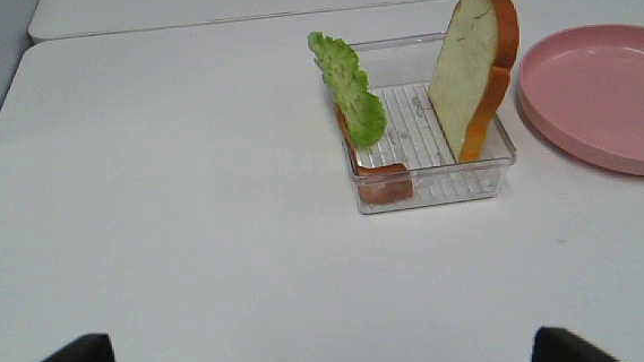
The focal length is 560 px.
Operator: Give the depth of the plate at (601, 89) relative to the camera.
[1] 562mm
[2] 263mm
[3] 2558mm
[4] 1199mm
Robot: [1] 562mm
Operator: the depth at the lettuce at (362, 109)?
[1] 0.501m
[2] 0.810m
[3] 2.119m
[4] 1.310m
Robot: [1] 0.501m
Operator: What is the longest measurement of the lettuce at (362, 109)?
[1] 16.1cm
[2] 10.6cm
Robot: [2] 10.6cm
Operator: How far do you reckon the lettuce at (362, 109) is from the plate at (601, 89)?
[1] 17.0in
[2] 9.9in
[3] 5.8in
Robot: [2] 9.9in
